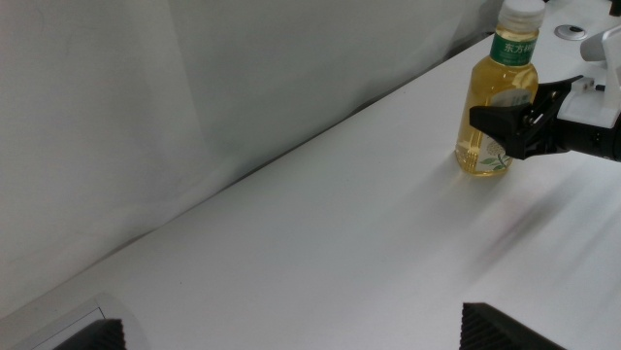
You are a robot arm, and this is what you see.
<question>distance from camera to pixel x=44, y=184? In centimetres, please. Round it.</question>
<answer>38 cm</answer>
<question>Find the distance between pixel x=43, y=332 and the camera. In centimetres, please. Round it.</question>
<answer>45 cm</answer>
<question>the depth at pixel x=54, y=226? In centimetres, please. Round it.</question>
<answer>42 cm</answer>
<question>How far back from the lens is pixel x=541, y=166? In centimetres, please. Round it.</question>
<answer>48 cm</answer>
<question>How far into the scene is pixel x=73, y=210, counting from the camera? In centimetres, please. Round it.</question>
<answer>42 cm</answer>
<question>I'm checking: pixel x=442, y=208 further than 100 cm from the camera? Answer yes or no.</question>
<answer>No</answer>
